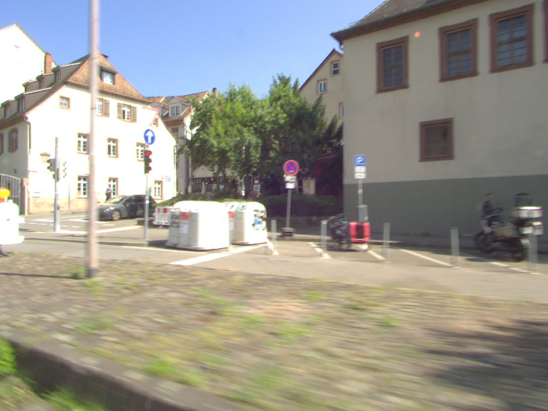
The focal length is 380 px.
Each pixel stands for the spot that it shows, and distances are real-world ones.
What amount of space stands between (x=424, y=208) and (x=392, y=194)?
1.55 meters

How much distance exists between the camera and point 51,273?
5.87 metres

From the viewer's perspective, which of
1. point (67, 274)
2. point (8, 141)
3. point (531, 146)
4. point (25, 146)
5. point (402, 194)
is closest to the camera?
point (67, 274)

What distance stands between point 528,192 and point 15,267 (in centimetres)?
1651

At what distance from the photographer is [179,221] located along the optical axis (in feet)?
41.4

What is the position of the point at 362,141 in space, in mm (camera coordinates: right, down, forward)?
(4375, -3013, 18584)

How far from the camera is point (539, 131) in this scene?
14.5m

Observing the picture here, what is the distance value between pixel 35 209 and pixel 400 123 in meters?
24.6

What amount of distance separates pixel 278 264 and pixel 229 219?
9.34 ft

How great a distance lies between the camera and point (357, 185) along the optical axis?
18678 millimetres

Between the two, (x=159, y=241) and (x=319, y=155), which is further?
(x=319, y=155)

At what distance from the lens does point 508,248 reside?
10893 mm

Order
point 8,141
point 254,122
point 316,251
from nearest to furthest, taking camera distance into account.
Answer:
point 316,251
point 254,122
point 8,141

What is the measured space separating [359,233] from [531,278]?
212 inches

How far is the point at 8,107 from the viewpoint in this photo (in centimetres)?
3141

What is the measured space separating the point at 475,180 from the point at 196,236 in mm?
11614

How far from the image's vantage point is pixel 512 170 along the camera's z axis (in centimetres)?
1499

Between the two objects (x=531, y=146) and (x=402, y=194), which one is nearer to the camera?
(x=531, y=146)

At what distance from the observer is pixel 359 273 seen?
28.7 ft

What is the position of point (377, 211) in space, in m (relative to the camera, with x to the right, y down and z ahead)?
(4.96, 0.27, 18.06)

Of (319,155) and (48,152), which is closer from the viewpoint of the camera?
(319,155)

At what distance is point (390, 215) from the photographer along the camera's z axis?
698 inches

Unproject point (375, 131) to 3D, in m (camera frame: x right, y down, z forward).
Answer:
(4.89, -3.45, 18.25)
